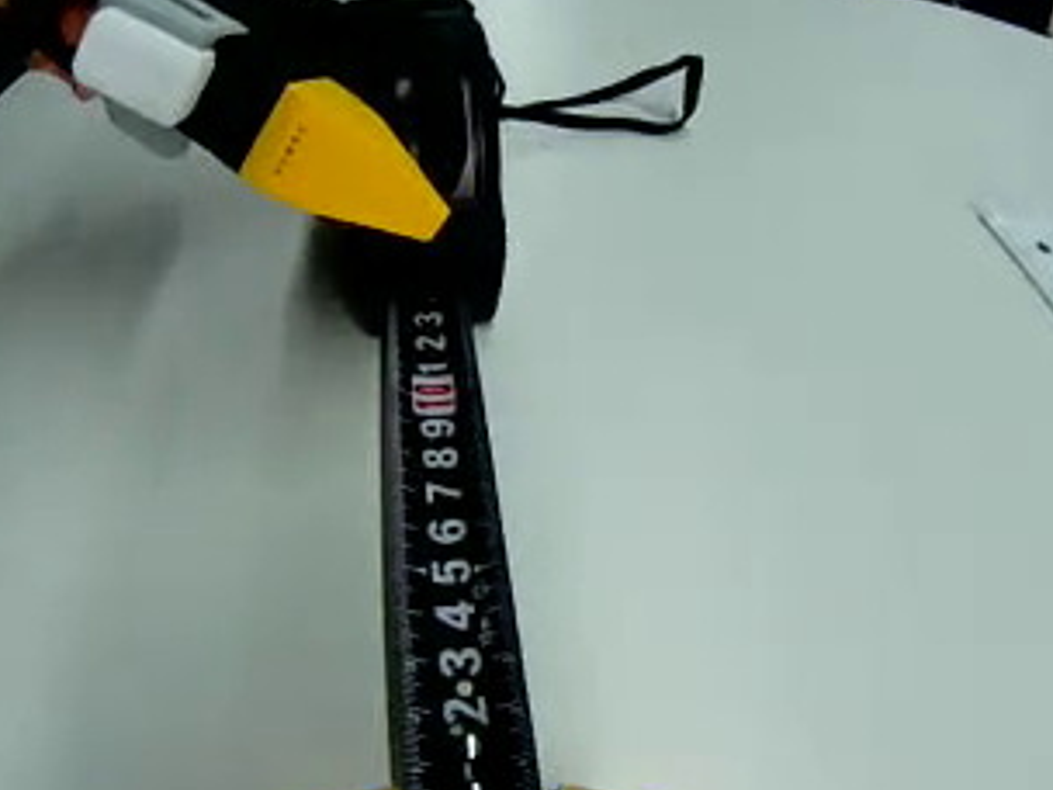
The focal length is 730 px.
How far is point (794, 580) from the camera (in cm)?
15.4
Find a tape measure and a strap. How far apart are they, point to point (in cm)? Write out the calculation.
Tape measure: at (462, 732), depth: about 11.8 cm
Strap: at (555, 112), depth: about 29.6 cm
Difference in the image plane: about 19.7 cm
Depth difference = 29.6 - 11.8 = 17.8 cm
Straight-line distance = sqrt(difference in the image plane^2 + depth difference^2) = sqrt(19.7^2 + 17.8^2) = 26.6 cm
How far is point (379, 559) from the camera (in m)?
0.16
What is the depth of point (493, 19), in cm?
40.4
